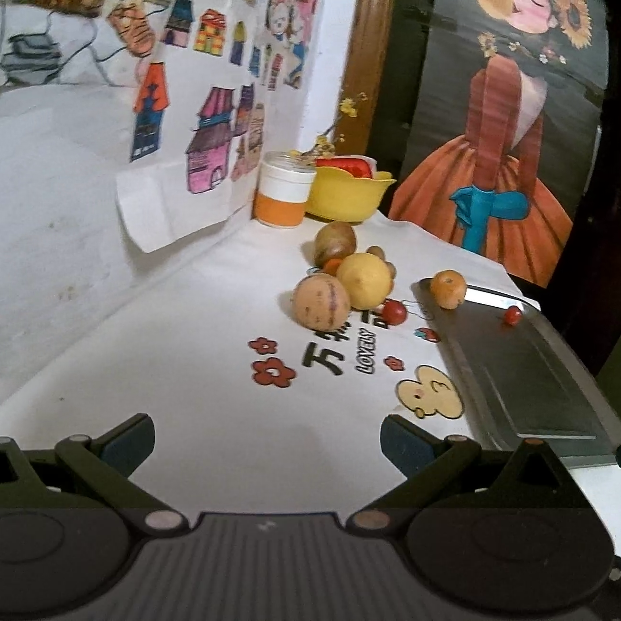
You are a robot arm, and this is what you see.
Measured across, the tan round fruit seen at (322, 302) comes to 2.0 inches.
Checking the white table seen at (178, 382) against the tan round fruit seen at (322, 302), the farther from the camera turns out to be the tan round fruit.
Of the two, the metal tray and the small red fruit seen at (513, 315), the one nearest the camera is the metal tray.
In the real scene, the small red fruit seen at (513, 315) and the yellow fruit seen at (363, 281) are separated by 9.2 inches, point to point.
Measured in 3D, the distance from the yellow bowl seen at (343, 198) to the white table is 17.9 inches.
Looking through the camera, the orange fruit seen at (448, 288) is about 14.5 inches away.
